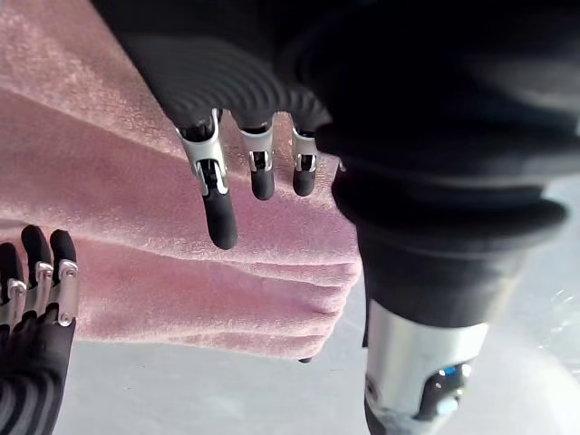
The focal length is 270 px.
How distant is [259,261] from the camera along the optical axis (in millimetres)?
224

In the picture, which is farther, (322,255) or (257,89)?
(322,255)

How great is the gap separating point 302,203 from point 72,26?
16.7 cm

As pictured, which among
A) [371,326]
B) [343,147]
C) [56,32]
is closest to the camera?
[343,147]

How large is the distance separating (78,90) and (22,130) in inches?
2.11

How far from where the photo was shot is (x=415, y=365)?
3.02 inches

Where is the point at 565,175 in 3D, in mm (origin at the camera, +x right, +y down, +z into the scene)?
(50, -9, 51)

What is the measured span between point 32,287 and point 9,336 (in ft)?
0.107

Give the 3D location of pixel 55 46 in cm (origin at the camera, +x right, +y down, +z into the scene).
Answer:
(-13.6, -10.0, 15.1)

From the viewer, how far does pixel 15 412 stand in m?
0.146

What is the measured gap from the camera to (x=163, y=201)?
0.200 metres

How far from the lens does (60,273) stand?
189 mm

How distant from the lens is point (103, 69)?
16.1 centimetres

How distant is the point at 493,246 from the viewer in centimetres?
5.6

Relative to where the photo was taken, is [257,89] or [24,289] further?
[24,289]

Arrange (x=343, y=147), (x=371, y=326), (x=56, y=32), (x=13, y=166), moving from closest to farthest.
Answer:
(x=343, y=147)
(x=371, y=326)
(x=56, y=32)
(x=13, y=166)

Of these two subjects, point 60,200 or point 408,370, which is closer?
point 408,370

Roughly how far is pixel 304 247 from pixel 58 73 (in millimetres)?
193

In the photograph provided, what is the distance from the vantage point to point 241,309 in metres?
0.256

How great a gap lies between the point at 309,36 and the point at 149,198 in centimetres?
17.9

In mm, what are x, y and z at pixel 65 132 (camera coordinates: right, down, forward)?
(-159, -63, 187)

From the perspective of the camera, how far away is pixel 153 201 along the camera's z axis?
0.656ft

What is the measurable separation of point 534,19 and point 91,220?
244 millimetres
